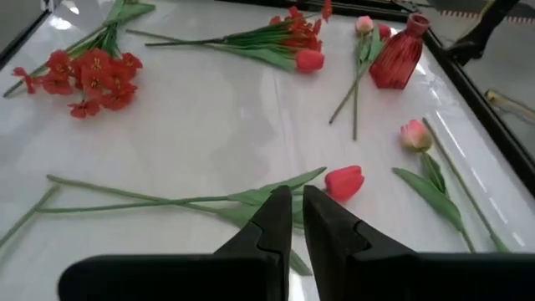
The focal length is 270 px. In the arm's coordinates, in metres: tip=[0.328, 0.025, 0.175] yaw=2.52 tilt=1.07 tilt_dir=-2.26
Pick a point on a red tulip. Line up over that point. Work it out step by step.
Red tulip: pixel (344, 179)
Where the gripper would land: (260, 299)
Offset right in the picture ~ 0.089 m
Offset up in the picture ~ 0.115 m
Picture right, in the arm's axes = (cos(yaw), sin(yaw)) = (cos(2.52), sin(2.52)) = (-0.813, 0.582)
Picture up, in the arm's axes = (-sin(yaw), cos(yaw)) = (-0.582, -0.813)
Move = offset right * picture right + offset up * picture up = 0.089 * (-0.813, 0.582) + 0.115 * (-0.582, -0.813) = (-0.139, -0.042) m
Goal = tip + move = (0.328, 0.025) + (-0.139, -0.042) = (0.189, -0.017) m
Length of the move = sqrt((-0.139)**2 + (-0.042)**2) = 0.145 m
Lined up before moving (within 0.02 m)? 0.145 >= 0.02, so no
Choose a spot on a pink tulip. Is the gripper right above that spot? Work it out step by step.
Pink tulip: pixel (416, 141)
Where the gripper would land: (260, 299)
Offset right in the picture ~ 0.206 m
Offset up in the picture ~ 0.190 m
Picture right, in the arm's axes = (cos(yaw), sin(yaw)) = (cos(2.52), sin(2.52)) = (-0.813, 0.582)
Picture up, in the arm's axes = (-sin(yaw), cos(yaw)) = (-0.582, -0.813)
Move = offset right * picture right + offset up * picture up = 0.206 * (-0.813, 0.582) + 0.190 * (-0.582, -0.813) = (-0.278, -0.035) m
Goal = tip + move = (0.328, 0.025) + (-0.278, -0.035) = (0.050, -0.010) m
Length of the move = sqrt((-0.278)**2 + (-0.035)**2) = 0.280 m
Lined up (within 0.02 m)? 0.280 >= 0.02, so no
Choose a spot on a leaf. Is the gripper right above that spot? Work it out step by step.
Leaf: pixel (443, 205)
Where the gripper would land: (260, 299)
Offset right in the picture ~ 0.217 m
Offset up in the picture ~ 0.104 m
Picture right, in the arm's axes = (cos(yaw), sin(yaw)) = (cos(2.52), sin(2.52)) = (-0.813, 0.582)
Picture up, in the arm's axes = (-sin(yaw), cos(yaw)) = (-0.582, -0.813)
Move = offset right * picture right + offset up * picture up = 0.217 * (-0.813, 0.582) + 0.104 * (-0.582, -0.813) = (-0.237, 0.042) m
Goal = tip + move = (0.328, 0.025) + (-0.237, 0.042) = (0.091, 0.067) m
Length of the move = sqrt((-0.237)**2 + 0.042**2) = 0.241 m
Lined up (within 0.02 m)? 0.241 >= 0.02, so no
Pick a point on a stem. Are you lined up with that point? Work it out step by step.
Stem: pixel (53, 189)
Where the gripper would land: (260, 299)
Offset right in the picture ~ -0.222 m
Offset up in the picture ~ 0.097 m
Picture right, in the arm's axes = (cos(yaw), sin(yaw)) = (cos(2.52), sin(2.52)) = (-0.813, 0.582)
Picture up, in the arm's axes = (-sin(yaw), cos(yaw)) = (-0.582, -0.813)
Move = offset right * picture right + offset up * picture up = -0.222 * (-0.813, 0.582) + 0.097 * (-0.582, -0.813) = (0.124, -0.208) m
Goal = tip + move = (0.328, 0.025) + (0.124, -0.208) = (0.452, -0.183) m
Length of the move = sqrt(0.124**2 + (-0.208)**2) = 0.242 m
Lined up (within 0.02 m)? 0.242 >= 0.02, so no
